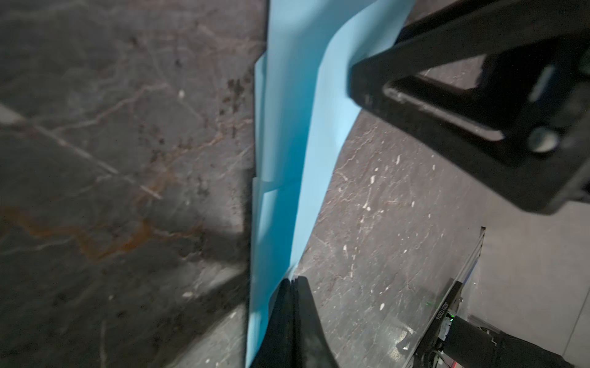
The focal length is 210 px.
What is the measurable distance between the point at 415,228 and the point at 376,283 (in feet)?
0.24

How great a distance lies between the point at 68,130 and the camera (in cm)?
5.1

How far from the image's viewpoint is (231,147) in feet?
0.26

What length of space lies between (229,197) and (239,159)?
0.048ft

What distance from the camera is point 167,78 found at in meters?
0.06

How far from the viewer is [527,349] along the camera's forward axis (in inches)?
11.28

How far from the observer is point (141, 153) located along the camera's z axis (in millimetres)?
61

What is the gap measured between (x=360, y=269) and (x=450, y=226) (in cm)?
24.0

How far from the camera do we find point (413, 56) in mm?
72

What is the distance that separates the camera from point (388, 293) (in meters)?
0.20

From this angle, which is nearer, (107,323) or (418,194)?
(107,323)

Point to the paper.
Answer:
(287, 153)

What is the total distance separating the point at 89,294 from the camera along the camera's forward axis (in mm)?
60

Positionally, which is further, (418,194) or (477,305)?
(477,305)

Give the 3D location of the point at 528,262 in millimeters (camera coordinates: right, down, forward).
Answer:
(565, 201, 499)

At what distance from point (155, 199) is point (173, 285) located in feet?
0.10

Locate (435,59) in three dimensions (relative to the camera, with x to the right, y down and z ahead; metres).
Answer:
(0.047, -0.036, 0.068)

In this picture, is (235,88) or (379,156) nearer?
(235,88)
